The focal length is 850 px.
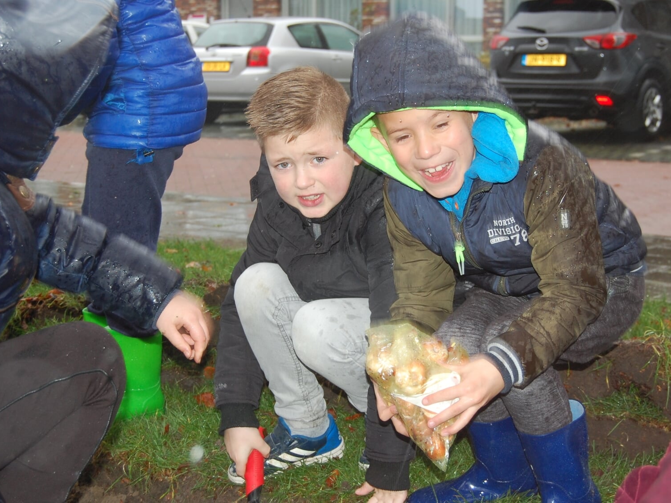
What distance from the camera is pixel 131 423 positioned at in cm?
298

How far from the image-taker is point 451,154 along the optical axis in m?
2.25

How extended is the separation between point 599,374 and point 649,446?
31 centimetres

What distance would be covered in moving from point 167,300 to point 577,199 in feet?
3.58

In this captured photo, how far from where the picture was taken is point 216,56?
12766 millimetres

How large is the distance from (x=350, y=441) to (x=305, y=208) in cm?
87

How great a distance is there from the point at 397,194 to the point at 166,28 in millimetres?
1061

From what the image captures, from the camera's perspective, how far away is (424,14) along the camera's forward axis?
220cm

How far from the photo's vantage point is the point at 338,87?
268cm

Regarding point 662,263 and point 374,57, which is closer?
point 374,57

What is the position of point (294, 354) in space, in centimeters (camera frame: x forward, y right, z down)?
(270, -13, 33)

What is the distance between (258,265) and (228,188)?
203 inches

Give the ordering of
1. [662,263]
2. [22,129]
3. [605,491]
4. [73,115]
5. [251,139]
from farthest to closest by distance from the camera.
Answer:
[251,139] → [662,263] → [605,491] → [73,115] → [22,129]

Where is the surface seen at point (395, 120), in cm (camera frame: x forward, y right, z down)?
(224, 16, -35)

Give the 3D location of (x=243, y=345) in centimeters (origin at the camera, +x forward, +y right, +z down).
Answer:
(276, -30, 31)

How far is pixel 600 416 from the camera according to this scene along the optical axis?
2.99m

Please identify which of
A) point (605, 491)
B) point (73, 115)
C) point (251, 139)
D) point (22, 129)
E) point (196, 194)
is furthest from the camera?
point (251, 139)

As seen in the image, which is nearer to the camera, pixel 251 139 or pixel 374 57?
pixel 374 57

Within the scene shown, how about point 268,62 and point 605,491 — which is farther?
point 268,62

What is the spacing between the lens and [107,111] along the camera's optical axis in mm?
2867

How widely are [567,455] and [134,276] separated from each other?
4.14 feet

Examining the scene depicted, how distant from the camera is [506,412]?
247 cm

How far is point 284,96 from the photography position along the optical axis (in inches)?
99.9
